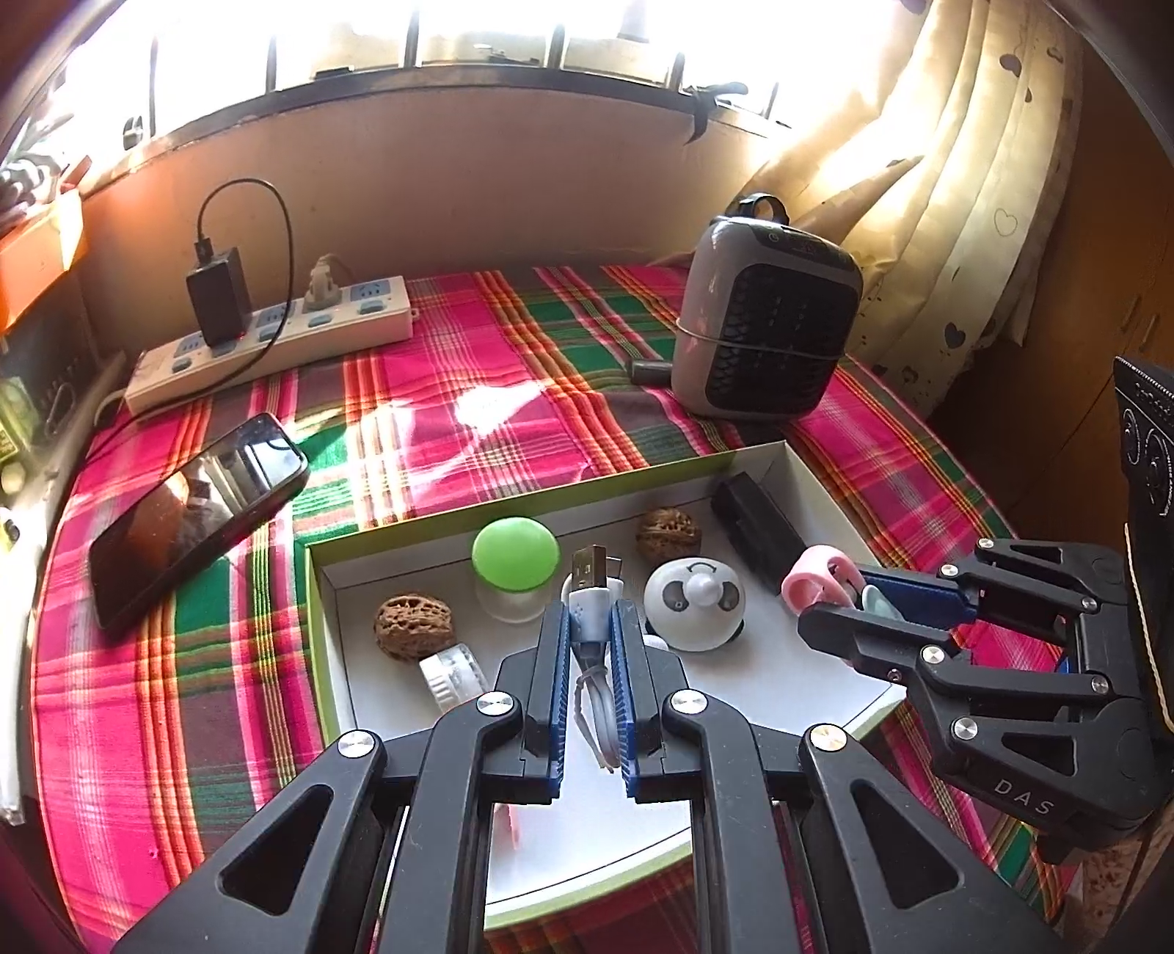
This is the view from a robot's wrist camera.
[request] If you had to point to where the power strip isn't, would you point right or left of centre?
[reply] right
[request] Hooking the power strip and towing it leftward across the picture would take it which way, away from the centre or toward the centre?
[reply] away from the centre
